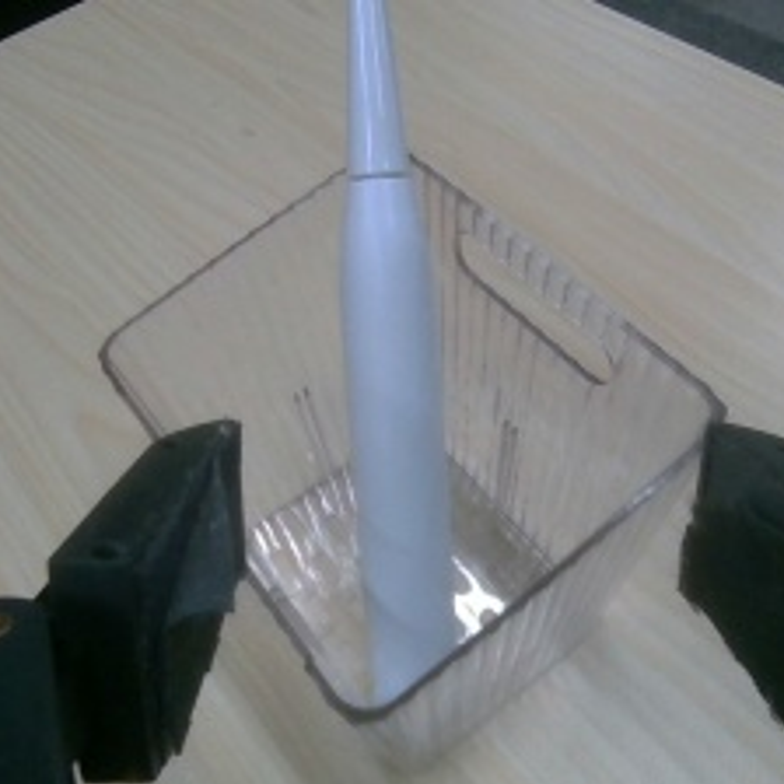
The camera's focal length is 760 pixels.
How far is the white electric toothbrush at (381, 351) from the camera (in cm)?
18.4
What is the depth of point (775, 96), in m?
0.372
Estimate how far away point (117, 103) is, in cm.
40.5
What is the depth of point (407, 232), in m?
0.182
